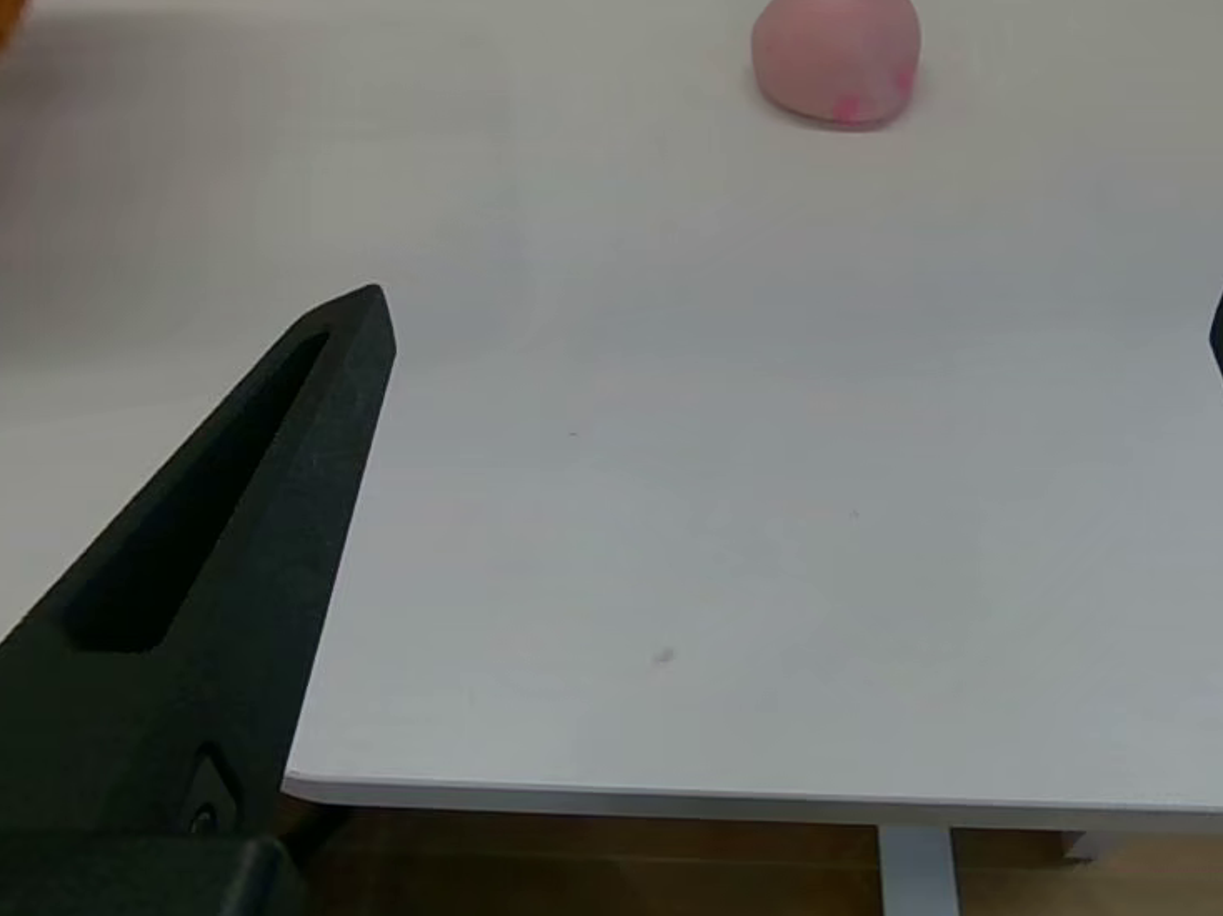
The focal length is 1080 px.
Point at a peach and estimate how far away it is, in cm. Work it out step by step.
Location: (838, 45)
Edge pixels: (751, 34), (918, 58)
Size in the image = sqrt((918 - 751)^2 + (58 - 34)^2) = 169 px
True size ≈ 6.4 cm
Depth = focal length * true size / size in the image = 1080 * 6.4 / 169 = 40.9 cm
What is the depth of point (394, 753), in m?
0.25
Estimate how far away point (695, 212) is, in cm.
37.9
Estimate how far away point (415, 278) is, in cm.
35.6
